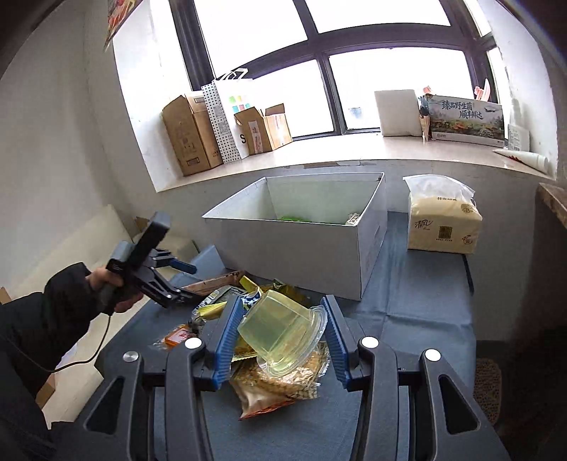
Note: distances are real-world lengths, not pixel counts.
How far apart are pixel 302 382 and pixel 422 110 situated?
798mm

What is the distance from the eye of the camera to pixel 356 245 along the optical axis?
238 mm

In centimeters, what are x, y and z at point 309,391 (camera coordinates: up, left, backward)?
(-13.6, -2.8, -16.9)

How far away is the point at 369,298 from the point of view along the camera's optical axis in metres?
0.284

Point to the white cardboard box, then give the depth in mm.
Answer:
[301,241], 280 mm

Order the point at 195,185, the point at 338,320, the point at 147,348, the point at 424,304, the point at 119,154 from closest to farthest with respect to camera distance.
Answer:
the point at 338,320 < the point at 424,304 < the point at 147,348 < the point at 195,185 < the point at 119,154

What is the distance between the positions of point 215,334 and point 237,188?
2.037 feet

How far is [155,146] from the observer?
2.825 ft

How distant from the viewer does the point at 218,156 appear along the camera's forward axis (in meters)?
0.925

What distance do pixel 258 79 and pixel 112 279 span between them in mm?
1155

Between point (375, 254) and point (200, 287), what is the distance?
0.296 meters

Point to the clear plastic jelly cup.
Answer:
(283, 328)

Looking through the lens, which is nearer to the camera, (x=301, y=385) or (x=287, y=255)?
(x=301, y=385)

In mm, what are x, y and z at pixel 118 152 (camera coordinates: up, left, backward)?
(527, 906, -899)

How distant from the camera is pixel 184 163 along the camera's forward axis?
3.191 ft

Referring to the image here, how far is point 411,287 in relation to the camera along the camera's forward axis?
0.895 feet

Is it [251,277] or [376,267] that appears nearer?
[376,267]

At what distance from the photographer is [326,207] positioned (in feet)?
1.514

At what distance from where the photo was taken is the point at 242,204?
0.472 m
